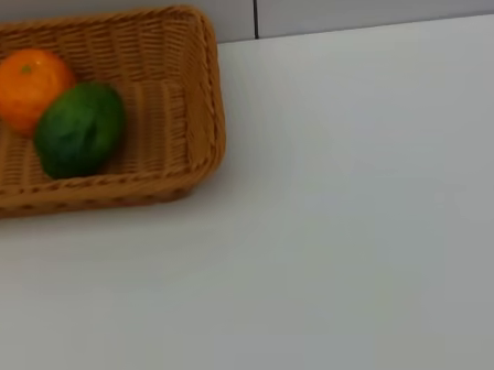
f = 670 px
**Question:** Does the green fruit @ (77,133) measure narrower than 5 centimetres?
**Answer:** no

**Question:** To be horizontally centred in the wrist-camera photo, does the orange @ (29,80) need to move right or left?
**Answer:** right

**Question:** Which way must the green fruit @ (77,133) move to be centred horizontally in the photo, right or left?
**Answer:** right

